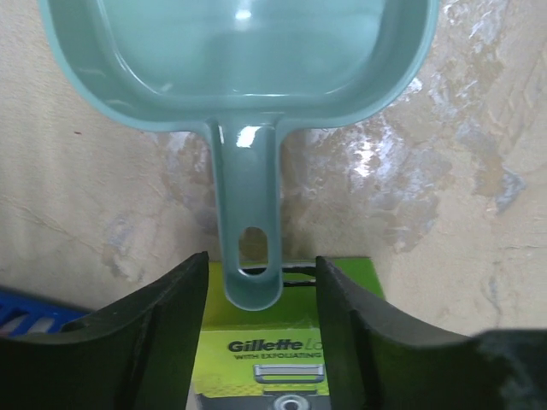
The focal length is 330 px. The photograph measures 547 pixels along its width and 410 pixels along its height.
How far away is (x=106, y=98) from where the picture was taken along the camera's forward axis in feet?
0.42

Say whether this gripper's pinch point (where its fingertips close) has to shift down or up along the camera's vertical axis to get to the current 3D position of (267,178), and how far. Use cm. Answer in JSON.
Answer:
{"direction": "up", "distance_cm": 3.5}

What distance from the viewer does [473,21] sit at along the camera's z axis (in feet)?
0.45

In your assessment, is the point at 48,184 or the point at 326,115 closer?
the point at 326,115

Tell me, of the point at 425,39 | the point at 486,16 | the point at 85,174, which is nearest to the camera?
the point at 425,39

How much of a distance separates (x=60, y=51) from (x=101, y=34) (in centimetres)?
2.7

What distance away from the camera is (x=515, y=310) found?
0.21 meters

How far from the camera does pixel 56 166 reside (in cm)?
17.0

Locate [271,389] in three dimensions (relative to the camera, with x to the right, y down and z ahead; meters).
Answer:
(-0.004, 0.091, 0.166)

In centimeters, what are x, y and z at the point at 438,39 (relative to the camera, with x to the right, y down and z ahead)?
(6.8, -7.2, 14.1)

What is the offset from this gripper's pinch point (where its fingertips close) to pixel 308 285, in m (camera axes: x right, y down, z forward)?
(0.023, 0.014, 0.017)

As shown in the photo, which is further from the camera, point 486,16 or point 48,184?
point 48,184

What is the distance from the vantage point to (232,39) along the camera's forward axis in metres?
0.14

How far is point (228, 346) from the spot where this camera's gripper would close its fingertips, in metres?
0.04

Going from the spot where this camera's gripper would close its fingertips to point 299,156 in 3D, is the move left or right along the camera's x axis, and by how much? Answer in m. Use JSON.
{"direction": "right", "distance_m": 0.018}

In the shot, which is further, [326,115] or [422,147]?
[422,147]

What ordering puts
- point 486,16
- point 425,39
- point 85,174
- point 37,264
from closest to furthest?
point 425,39, point 486,16, point 85,174, point 37,264

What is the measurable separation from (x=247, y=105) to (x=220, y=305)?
95 millimetres

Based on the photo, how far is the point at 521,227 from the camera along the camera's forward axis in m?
0.18

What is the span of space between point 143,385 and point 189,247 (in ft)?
0.38

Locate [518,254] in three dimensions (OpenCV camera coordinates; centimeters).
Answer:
(13.7, 2.7, 18.9)

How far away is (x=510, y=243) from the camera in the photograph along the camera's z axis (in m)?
0.18

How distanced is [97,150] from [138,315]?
4.56 inches

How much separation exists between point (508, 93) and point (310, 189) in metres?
0.10

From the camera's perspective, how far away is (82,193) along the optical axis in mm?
177

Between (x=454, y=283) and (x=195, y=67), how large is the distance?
0.19 m

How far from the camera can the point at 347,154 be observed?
164 mm
